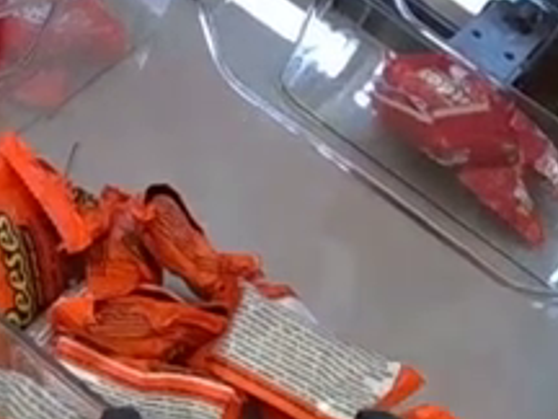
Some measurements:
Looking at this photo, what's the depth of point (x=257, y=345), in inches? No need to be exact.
~11 in
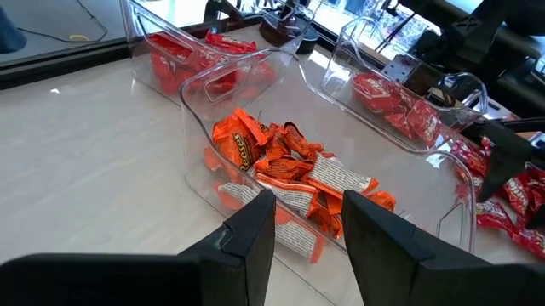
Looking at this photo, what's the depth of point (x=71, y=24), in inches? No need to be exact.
~75 in
